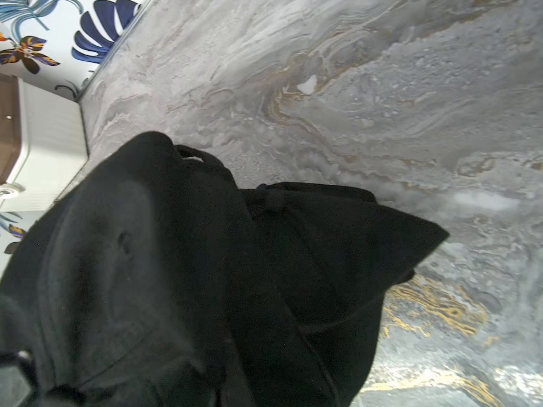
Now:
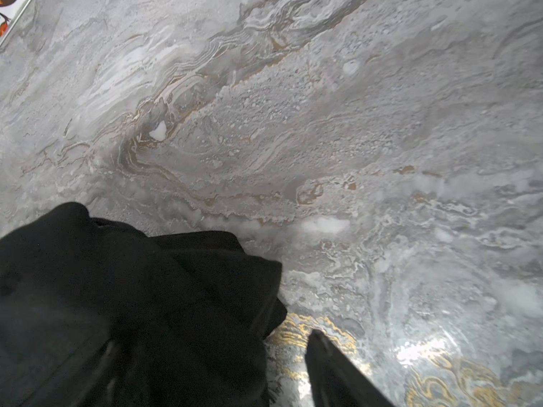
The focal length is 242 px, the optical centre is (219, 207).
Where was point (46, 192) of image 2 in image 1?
[187, 129]
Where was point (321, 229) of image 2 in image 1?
[479, 204]
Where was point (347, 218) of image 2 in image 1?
[517, 197]
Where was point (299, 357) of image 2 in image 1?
[415, 313]
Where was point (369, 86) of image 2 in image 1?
out of view
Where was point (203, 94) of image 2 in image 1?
[367, 50]
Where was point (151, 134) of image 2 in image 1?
[299, 87]
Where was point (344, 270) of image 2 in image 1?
[496, 247]
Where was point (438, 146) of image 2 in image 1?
out of view
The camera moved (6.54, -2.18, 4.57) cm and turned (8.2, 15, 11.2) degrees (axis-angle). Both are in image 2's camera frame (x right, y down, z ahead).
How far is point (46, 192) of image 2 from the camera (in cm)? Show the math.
Match in image 1: (187, 129)
Lens distortion: small
Corrected for the turn = (187, 129) rotated by (-8.2, -15, -11.2) degrees = (109, 175)
Disparity in x = 109 - 46 = 63 px
Pixels from centre = 109 - 219 = -110 px
Depth = (focal length * move right - pixels from centre * move ahead) / disparity = (242 * 6.54 - (-110) * 4.57) / 63 = (1582.68 - (-502.7)) / 63 = 2085.38 / 63 = 33.1 cm
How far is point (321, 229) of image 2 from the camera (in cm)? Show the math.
Match in image 1: (479, 204)
Lens distortion: small
Corrected for the turn = (479, 204) rotated by (-8.2, -15, -11.2) degrees = (369, 201)
Disparity in x = 369 - 321 = 48 px
Pixels from centre = 369 - 219 = 150 px
Depth = (focal length * move right - pixels from centre * move ahead) / disparity = (242 * 6.54 - 150 * 4.57) / 48 = (1582.68 - 685.5) / 48 = 897.18 / 48 = 18.7 cm
